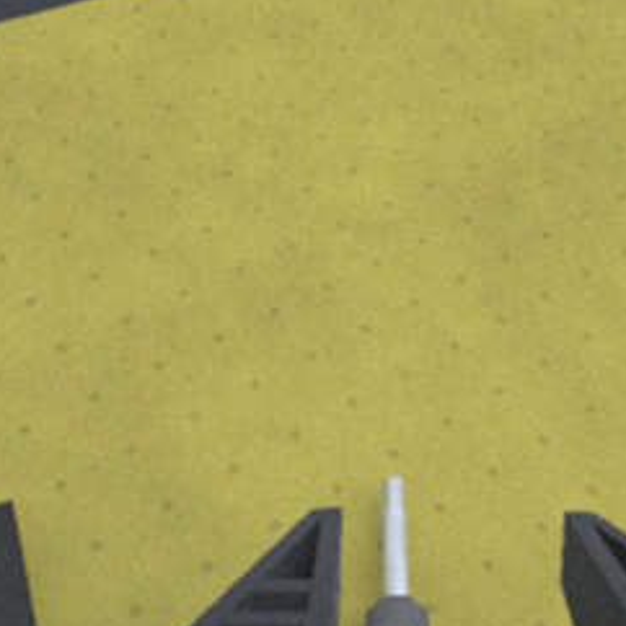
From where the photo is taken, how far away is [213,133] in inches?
13.39

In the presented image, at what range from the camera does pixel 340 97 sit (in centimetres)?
36.0

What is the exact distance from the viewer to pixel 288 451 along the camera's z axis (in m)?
0.262

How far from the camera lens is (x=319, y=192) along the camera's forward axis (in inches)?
12.85

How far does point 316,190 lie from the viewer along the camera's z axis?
327 mm

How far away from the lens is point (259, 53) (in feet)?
1.222

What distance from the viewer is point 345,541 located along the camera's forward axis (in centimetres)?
24.6
